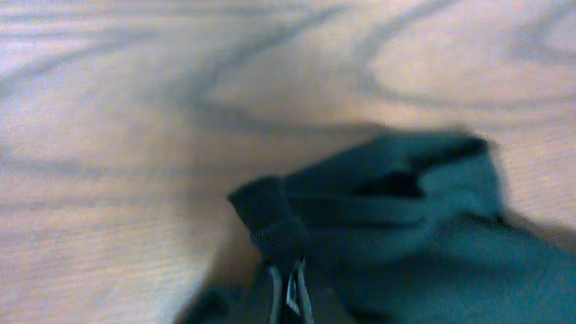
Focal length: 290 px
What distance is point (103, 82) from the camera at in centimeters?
15.1 centimeters
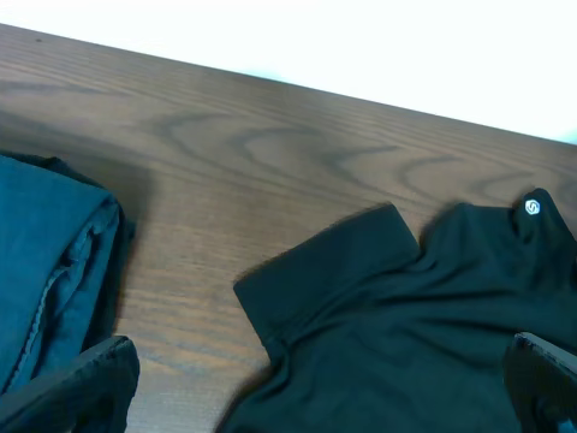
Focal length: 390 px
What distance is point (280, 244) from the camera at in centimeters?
42.6 centimeters
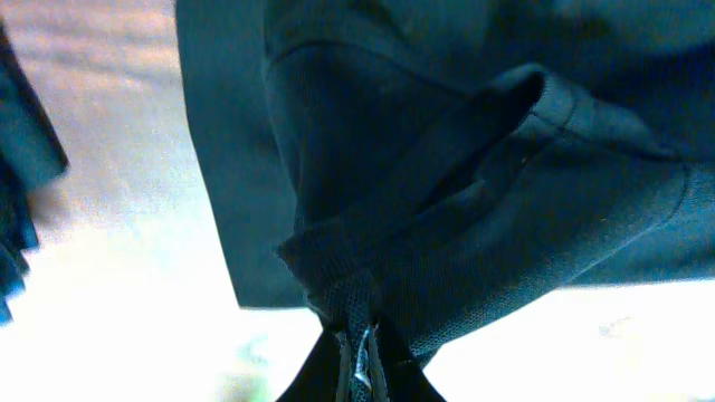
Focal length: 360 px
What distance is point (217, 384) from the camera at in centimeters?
32.5 centimeters
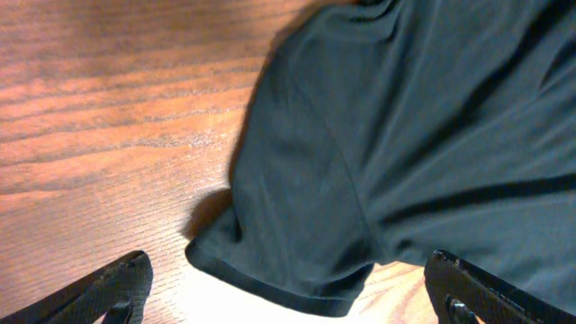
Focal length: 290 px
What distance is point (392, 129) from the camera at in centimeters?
25.7 centimeters
